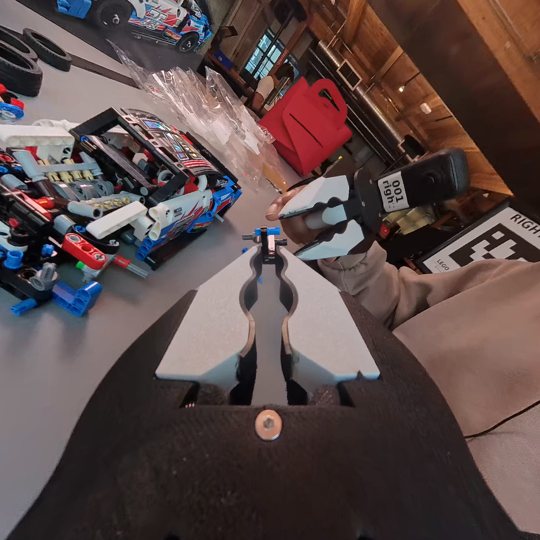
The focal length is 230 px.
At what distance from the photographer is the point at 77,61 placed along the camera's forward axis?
32.7 centimetres

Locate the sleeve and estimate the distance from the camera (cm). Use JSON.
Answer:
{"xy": [409, 289], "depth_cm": 39.4}

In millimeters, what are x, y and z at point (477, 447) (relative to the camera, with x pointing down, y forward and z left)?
(152, 194, -178)

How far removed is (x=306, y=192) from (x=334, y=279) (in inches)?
7.96

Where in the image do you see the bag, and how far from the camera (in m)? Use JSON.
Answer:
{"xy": [310, 128], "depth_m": 0.932}

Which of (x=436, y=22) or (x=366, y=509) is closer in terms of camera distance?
(x=366, y=509)

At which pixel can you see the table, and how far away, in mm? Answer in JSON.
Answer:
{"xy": [58, 365], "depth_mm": 111}

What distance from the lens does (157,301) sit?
17.1cm

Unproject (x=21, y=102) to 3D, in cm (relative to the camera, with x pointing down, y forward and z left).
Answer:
(-14.2, 19.2, 21.1)

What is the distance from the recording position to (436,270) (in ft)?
2.432

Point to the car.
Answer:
(123, 187)

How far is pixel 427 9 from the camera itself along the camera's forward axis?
111.20 inches

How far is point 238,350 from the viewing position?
7.1cm

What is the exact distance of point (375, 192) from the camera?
26.5 centimetres

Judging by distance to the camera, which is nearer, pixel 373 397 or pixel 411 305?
pixel 373 397

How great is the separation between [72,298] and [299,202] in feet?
0.530

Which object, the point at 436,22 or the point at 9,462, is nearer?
the point at 9,462

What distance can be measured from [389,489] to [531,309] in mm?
337

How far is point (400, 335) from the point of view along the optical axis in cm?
34.4

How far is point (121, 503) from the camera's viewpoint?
0.040 meters

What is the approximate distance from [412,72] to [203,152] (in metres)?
6.511
